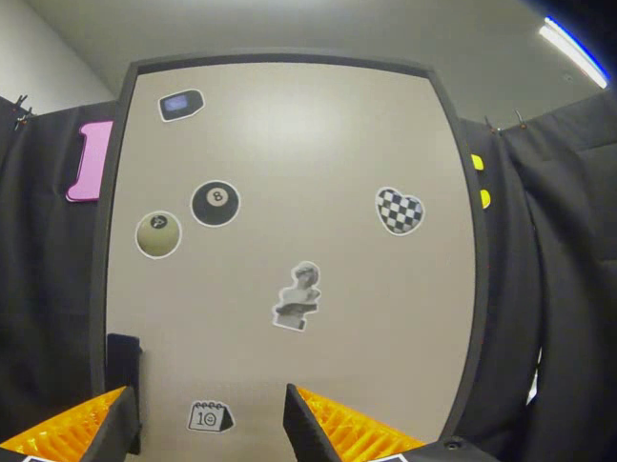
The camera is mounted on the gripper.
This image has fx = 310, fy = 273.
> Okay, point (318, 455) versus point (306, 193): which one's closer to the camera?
point (318, 455)
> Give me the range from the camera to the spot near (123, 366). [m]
0.196m
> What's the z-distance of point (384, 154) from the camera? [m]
0.297m
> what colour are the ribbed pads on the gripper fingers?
The ribbed finger pads are orange.
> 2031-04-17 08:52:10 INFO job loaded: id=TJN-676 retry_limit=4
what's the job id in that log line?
TJN-676
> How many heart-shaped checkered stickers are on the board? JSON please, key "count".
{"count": 1}
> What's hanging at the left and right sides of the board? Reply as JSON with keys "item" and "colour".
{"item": "curtains", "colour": "black"}
